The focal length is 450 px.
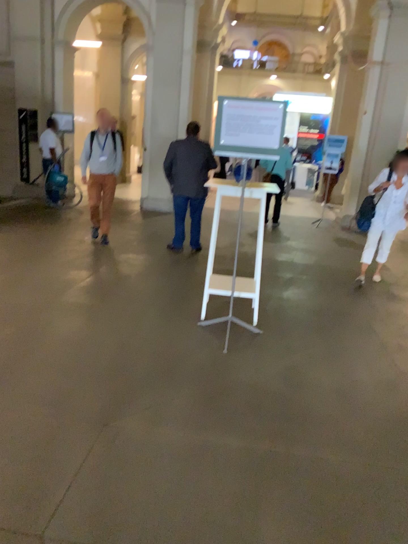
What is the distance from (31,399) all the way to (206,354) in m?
1.23

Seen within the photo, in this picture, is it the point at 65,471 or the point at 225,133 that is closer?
the point at 65,471

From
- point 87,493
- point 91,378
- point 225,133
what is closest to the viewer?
point 87,493

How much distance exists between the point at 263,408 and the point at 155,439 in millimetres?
704

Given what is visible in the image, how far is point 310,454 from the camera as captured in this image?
7.53 feet

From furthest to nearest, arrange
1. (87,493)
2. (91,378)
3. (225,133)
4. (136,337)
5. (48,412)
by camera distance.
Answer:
(136,337)
(225,133)
(91,378)
(48,412)
(87,493)

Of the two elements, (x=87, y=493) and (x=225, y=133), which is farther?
(x=225, y=133)

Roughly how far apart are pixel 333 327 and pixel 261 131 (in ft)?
6.05

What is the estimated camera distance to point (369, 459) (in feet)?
7.57

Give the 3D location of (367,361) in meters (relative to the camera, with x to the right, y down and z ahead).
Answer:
(1.23, 0.69, 3.41)

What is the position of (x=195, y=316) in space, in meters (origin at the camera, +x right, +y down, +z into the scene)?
(-0.08, 0.41, 3.98)

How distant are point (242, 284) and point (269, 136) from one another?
1434 millimetres

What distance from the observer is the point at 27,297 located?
4.03 m

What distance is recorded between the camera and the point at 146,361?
3109mm

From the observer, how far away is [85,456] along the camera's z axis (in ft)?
7.07

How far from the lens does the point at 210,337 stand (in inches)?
140

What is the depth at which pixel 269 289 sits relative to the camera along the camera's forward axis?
490 cm

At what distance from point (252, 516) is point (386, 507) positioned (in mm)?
623

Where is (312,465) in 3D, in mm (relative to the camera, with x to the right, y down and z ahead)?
(531, 963, 2221)

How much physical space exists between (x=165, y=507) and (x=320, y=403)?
49.4 inches

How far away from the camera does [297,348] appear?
352 centimetres

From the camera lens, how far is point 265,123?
319 centimetres

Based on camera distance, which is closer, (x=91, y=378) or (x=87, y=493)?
(x=87, y=493)
